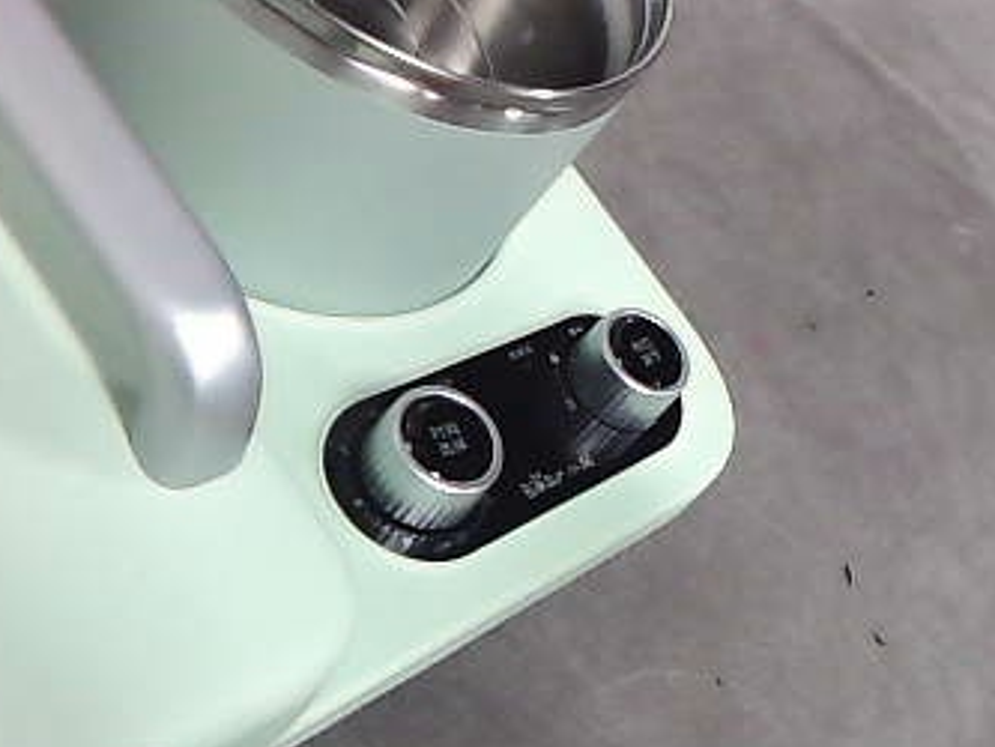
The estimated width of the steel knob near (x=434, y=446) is 3.4cm.
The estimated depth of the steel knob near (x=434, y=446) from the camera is 35.3cm.
